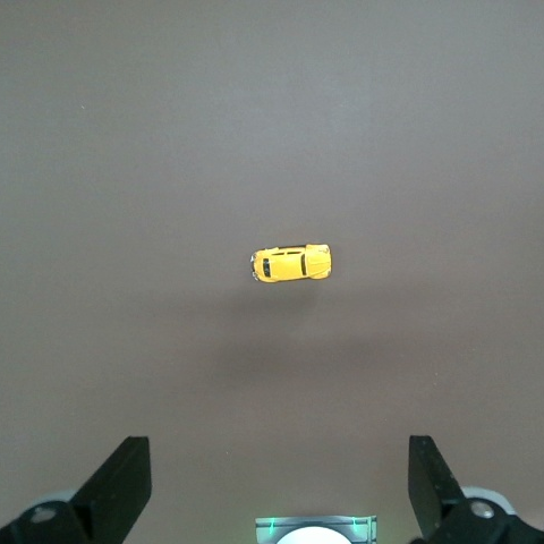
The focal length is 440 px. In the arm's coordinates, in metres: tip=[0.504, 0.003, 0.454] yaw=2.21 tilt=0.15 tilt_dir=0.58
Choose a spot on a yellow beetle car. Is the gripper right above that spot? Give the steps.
Yellow beetle car: pixel (306, 261)
Spot straight below the gripper: (303, 244)
Offset right in the image ≈ 0.004 m
Offset up in the image ≈ -0.018 m
Image right, in the arm's axes = (cos(yaw), sin(yaw)) = (cos(2.21), sin(2.21)) = (-0.597, 0.803)
Image up, in the arm's axes = (-sin(yaw), cos(yaw)) = (-0.803, -0.597)
Move = offset right × image right + offset up × image up = 0.004 × (-0.597, 0.803) + (-0.018) × (-0.803, -0.597) = (0.012, 0.014) m
Goal = tip + move = (0.504, 0.003) + (0.012, 0.014) = (0.516, 0.017) m
Length of the move = √(0.012² + 0.014²) = 0.018 m
Lined up (within 0.02 m)? 0.018 < 0.02, so yes
